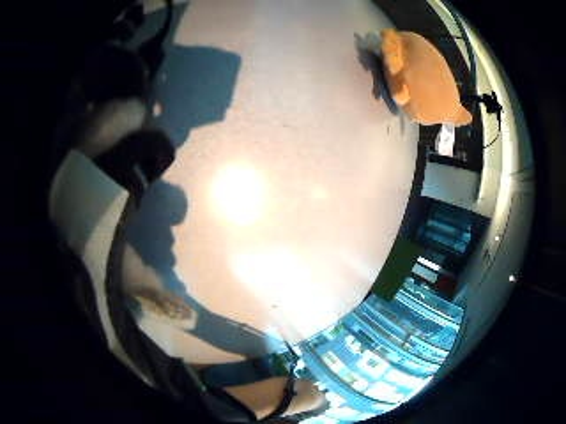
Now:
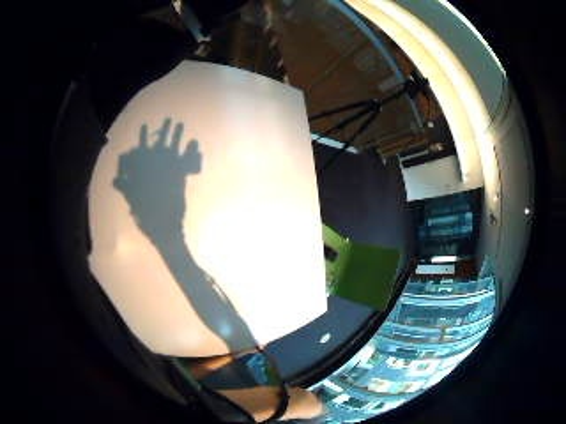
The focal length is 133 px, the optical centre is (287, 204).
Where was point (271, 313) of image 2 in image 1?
[333, 317]
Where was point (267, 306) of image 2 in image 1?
[335, 312]
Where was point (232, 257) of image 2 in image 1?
[341, 266]
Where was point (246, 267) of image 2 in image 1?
[347, 277]
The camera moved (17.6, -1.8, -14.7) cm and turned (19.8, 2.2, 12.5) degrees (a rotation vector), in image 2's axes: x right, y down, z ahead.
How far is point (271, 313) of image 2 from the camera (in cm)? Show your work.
In image 1: (333, 317)
Lens distortion: too large to triangulate
Depth ≈ 26.9 cm
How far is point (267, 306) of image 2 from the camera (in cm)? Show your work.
In image 1: (335, 312)
Lens distortion: too large to triangulate
Depth ≈ 26.7 cm
